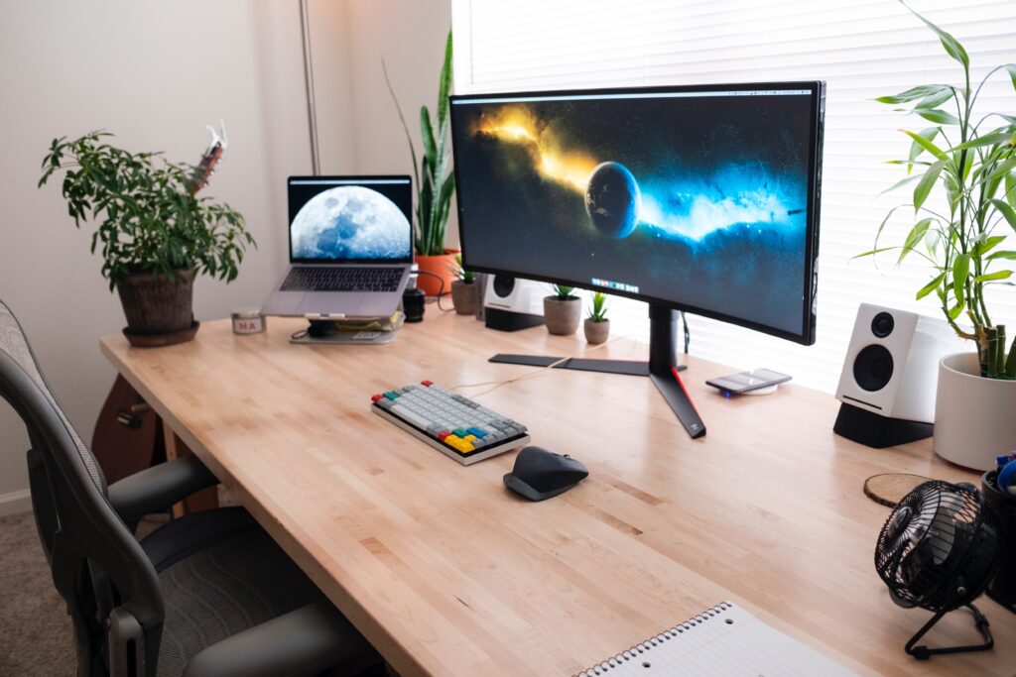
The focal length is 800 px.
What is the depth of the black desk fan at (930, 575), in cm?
78.6
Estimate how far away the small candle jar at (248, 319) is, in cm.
202.7
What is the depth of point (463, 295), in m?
2.17
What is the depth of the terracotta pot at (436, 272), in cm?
236.7
